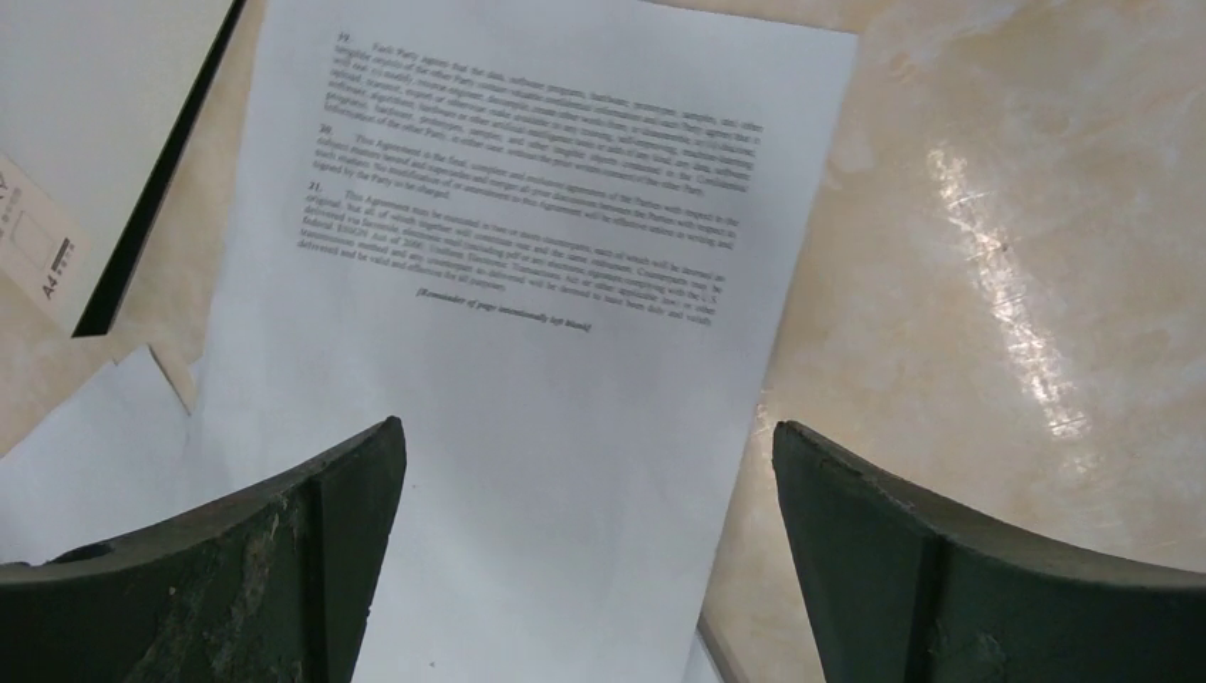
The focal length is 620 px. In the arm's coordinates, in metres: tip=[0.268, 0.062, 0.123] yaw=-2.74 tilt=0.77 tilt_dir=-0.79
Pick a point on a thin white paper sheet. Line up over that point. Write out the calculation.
Thin white paper sheet: pixel (571, 399)
Spot straight below the gripper: (680, 354)
Gap right in the picture ≈ -0.049 m
Gap up in the picture ≈ -0.023 m
Picture right, in the arm's axes = (cos(yaw), sin(yaw)) = (cos(-2.74), sin(-2.74)) = (-0.920, -0.391)
Picture up, in the arm's axes = (-sin(yaw), cos(yaw)) = (0.391, -0.920)
Move = gap right × picture right + gap up × picture up = -0.049 × (-0.920, -0.391) + (-0.023) × (0.391, -0.920) = (0.036, 0.040) m
Target = tip + move = (0.268, 0.062) + (0.036, 0.040) = (0.304, 0.102) m
Length of the move = √(0.036² + 0.040²) = 0.054 m
Lined up before the move (within 0.02 m)? 0.054 ≥ 0.02, so no
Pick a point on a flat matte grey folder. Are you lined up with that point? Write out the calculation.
Flat matte grey folder: pixel (86, 128)
Spot straight below the gripper: (680, 354)
Gap right in the picture ≈ -0.318 m
Gap up in the picture ≈ 0.103 m
Picture right, in the arm's axes = (cos(yaw), sin(yaw)) = (cos(-2.74), sin(-2.74)) = (-0.920, -0.391)
Picture up, in the arm's axes = (-sin(yaw), cos(yaw)) = (0.391, -0.920)
Move = gap right × picture right + gap up × picture up = -0.318 × (-0.920, -0.391) + 0.103 × (0.391, -0.920) = (0.333, 0.030) m
Target = tip + move = (0.268, 0.062) + (0.333, 0.030) = (0.601, 0.092) m
Length of the move = √(0.333² + 0.030²) = 0.334 m
Lined up (within 0.02 m)? 0.334 ≥ 0.02, so no
